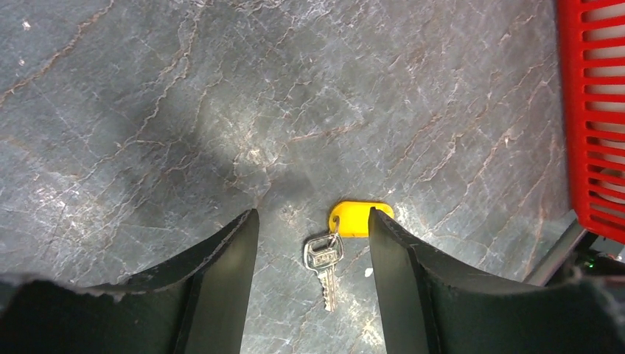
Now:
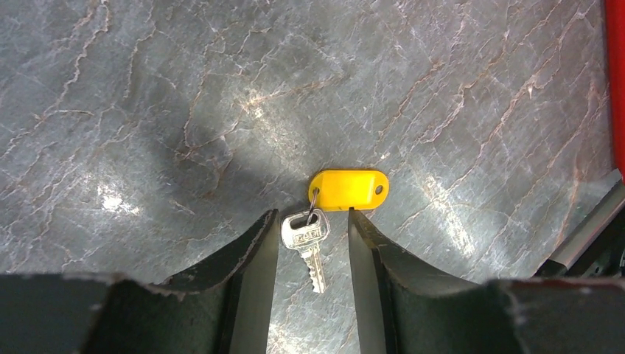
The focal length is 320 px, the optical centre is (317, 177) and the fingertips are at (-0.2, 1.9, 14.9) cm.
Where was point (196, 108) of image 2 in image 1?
[246, 144]
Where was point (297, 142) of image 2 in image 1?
[323, 176]
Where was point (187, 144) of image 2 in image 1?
[235, 173]
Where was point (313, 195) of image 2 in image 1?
[333, 222]
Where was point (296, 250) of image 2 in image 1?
[314, 271]
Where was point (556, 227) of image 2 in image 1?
[525, 259]
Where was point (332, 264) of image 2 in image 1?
[342, 285]
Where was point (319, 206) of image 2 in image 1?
[337, 232]
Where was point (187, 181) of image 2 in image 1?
[231, 206]
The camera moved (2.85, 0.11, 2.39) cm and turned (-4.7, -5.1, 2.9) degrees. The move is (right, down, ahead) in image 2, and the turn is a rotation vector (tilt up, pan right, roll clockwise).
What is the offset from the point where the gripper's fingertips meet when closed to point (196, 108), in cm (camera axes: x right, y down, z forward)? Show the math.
Same point in image 1: (246, 144)
Lens distortion: small
Without the rotation = (246, 144) rotated by (4.7, 5.1, -2.9) degrees = (273, 121)
Disparity in x = 273 - 196 = 77 px
Pixels from centre = 273 - 317 = -44 px
Depth = (focal length * move right - pixels from centre * move ahead) / disparity = (320 * 2.85 - (-44) * 2.39) / 77 = (912 - (-105.16)) / 77 = 1017.16 / 77 = 13.2 cm
Right of the camera = (x - centre x) * depth / focal length = (196 - 317) * 13.2 / 320 = -5.0 cm
Down from the camera = (y - centre y) * depth / focal length = (108 - 177) * 13.2 / 320 = -2.8 cm
Offset = (right, down, depth) - fingertips = (-5.0, -2.8, 13.2) - (-0.2, 1.9, 14.9) = (-4.8, -4.7, -1.7) cm
Between the fingers? no
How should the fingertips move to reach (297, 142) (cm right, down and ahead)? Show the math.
Same point in image 1: (323, 176)
Lens distortion: small
Without the rotation = (323, 176) rotated by (4.7, 5.1, -2.9) degrees = (351, 149)
Disparity in x = 351 - 297 = 54 px
Pixels from centre = 351 - 317 = 34 px
Depth = (focal length * move right - pixels from centre * move ahead) / disparity = (320 * 2.85 - 34 * 2.39) / 54 = (912 - 81.26) / 54 = 830.74 / 54 = 15.4 cm
Right of the camera = (x - centre x) * depth / focal length = (297 - 317) * 15.4 / 320 = -1.0 cm
Down from the camera = (y - centre y) * depth / focal length = (142 - 177) * 15.4 / 320 = -1.7 cm
Offset = (right, down, depth) - fingertips = (-1.0, -1.7, 15.4) - (-0.2, 1.9, 14.9) = (-0.8, -3.6, 0.5) cm
Between the fingers? no
